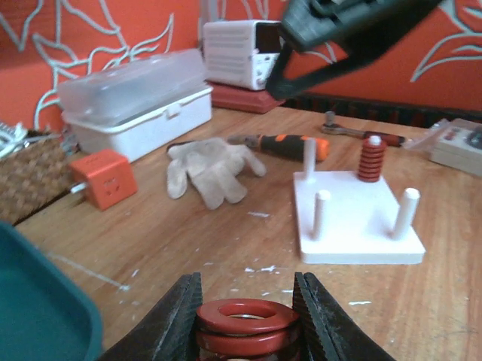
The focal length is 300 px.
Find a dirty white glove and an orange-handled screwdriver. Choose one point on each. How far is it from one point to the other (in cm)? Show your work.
Dirty white glove: pixel (212, 162), depth ~ 45.3 cm
Orange-handled screwdriver: pixel (288, 146), depth ~ 47.5 cm
Difference in the image plane ~ 12.4 cm
Depth difference = 47.5 - 45.3 = 2.2 cm
Straight-line distance = sqrt(difference in the image plane**2 + depth difference**2) = sqrt(12.4**2 + 2.2**2) = 12.6 cm
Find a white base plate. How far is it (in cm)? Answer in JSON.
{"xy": [362, 210], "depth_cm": 34.1}
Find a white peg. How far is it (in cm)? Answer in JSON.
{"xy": [409, 203], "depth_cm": 26.8}
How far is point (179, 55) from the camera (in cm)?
56.4
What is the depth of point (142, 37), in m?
0.670
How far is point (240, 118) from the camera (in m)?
0.665
